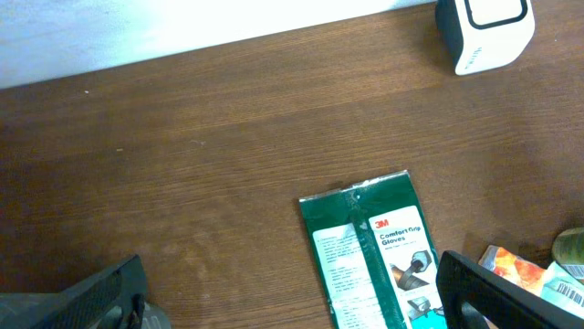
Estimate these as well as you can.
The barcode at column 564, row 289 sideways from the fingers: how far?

11.1 in to the right.

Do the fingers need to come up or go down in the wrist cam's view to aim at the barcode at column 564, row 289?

Down.

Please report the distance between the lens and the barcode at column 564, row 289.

11.9 in.

